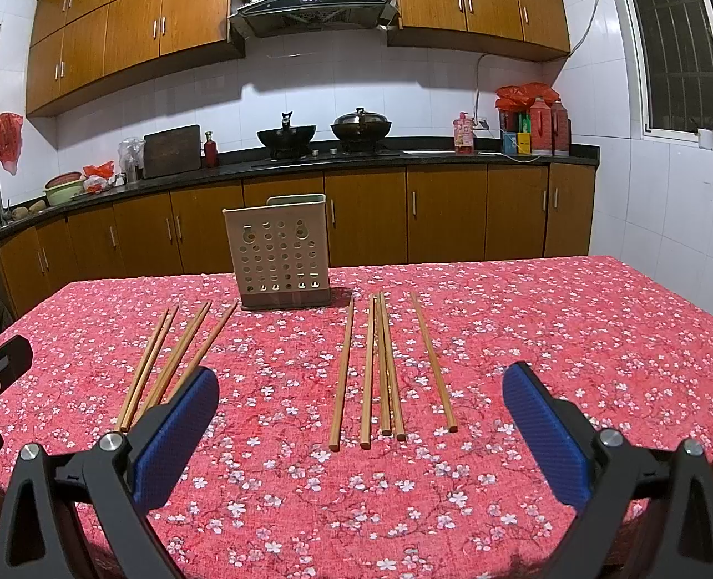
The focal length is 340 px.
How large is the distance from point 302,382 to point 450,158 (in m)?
1.472

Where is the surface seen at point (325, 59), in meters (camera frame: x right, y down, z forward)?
(-0.198, -1.405, 1.751)

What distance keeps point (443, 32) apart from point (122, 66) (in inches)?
73.17

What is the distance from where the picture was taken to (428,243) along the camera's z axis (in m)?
1.674

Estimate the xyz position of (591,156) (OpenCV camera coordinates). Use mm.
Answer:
(1392, -765, 1561)

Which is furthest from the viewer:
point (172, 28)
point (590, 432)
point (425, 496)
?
point (172, 28)

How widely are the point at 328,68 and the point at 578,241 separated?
1853mm

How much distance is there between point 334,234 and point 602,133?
5.377ft

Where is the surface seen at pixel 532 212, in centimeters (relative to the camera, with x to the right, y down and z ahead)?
(94.9, -40.3, 163.7)

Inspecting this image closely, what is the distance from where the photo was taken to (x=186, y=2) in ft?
3.942

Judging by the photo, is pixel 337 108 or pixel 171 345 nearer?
pixel 171 345

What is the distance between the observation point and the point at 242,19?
51.73 inches

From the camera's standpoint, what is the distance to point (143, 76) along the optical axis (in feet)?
5.098

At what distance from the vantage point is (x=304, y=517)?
0.189 metres

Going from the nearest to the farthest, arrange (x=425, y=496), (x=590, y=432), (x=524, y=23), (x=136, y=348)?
(x=590, y=432), (x=425, y=496), (x=136, y=348), (x=524, y=23)

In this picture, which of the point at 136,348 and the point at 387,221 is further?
the point at 387,221

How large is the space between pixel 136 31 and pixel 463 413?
7.491 feet

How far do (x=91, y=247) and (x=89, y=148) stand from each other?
939mm

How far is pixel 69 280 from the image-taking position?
148.2cm

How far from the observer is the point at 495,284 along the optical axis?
0.517 m

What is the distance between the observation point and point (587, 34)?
1235 millimetres

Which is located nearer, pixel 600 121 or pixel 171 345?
pixel 171 345

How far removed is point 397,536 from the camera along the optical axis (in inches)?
6.88
